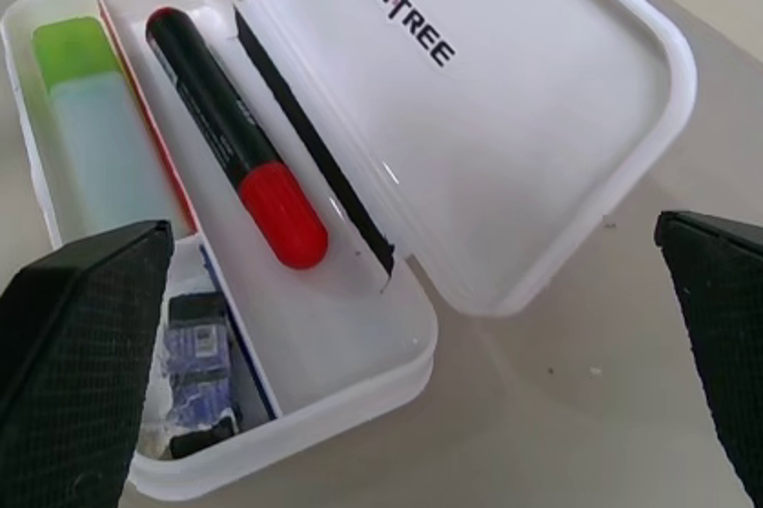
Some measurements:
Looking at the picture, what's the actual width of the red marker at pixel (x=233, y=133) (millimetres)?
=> 19
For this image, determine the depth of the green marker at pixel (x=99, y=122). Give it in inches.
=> 10.2
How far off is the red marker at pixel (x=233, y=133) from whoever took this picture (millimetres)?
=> 253
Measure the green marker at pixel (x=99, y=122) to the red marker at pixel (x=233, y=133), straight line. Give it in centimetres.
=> 4.9
